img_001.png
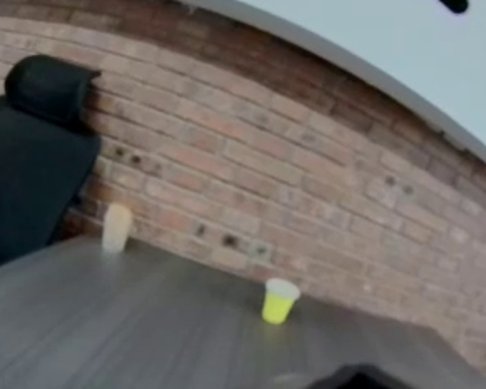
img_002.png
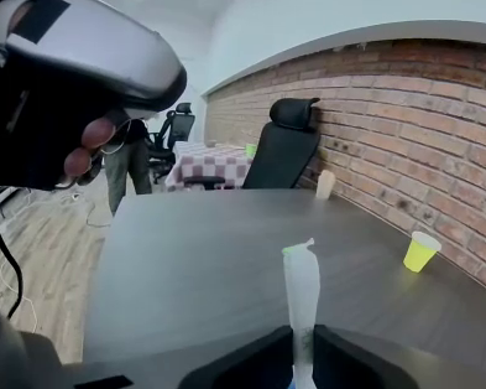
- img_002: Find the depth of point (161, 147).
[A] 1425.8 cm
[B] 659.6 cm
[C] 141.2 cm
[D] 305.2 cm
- [D]
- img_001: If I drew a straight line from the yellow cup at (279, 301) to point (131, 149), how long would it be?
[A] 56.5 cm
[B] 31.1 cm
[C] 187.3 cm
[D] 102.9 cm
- [A]
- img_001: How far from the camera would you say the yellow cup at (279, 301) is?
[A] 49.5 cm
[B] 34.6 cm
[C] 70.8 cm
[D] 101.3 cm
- [A]
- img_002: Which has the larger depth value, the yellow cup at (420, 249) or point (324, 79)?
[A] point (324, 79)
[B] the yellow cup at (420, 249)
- [A]
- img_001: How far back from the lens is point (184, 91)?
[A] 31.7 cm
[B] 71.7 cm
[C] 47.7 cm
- [B]
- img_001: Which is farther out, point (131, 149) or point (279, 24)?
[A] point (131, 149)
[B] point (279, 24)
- [A]
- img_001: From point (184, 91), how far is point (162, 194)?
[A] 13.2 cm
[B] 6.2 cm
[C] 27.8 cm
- [C]
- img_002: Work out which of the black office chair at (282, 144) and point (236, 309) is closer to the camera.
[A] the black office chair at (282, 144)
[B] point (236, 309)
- [B]
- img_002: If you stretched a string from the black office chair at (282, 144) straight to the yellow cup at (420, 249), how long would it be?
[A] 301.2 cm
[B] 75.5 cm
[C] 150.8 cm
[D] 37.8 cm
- [B]
